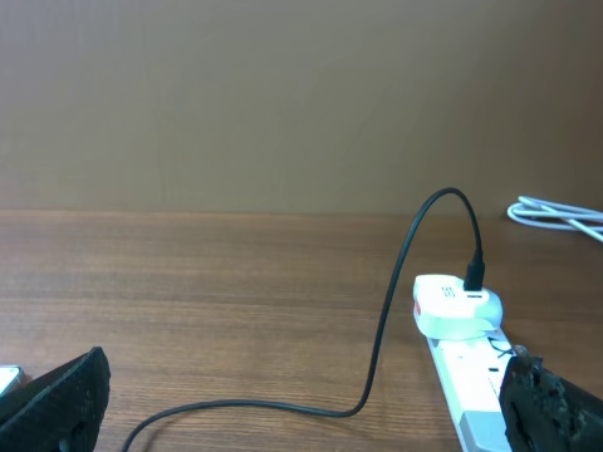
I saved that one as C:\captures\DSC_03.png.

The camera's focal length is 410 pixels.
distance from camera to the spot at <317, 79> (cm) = 56.1
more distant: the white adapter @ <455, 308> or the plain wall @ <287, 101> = plain wall
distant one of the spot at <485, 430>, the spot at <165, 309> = spot at <165, 309>
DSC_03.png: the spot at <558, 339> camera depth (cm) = 38.3
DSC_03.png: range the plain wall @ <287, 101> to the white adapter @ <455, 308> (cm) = 37.1
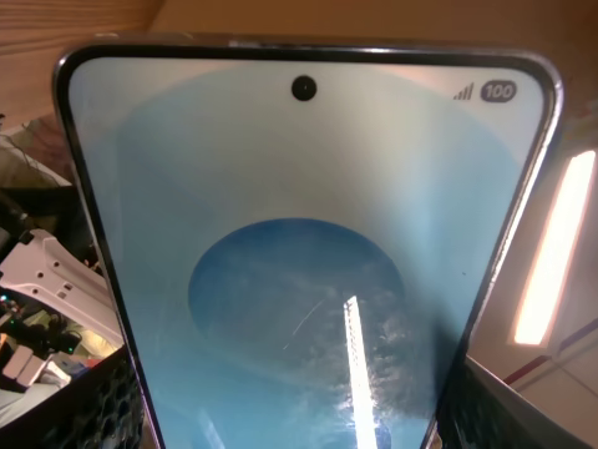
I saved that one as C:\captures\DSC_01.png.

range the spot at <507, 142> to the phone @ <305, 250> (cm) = 3.5
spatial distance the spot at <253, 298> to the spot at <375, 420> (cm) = 4.3
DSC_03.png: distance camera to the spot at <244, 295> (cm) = 44.5
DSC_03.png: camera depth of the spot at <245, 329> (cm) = 39.5
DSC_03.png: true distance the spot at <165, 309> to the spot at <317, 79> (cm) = 35.9
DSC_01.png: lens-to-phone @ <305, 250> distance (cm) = 6.8
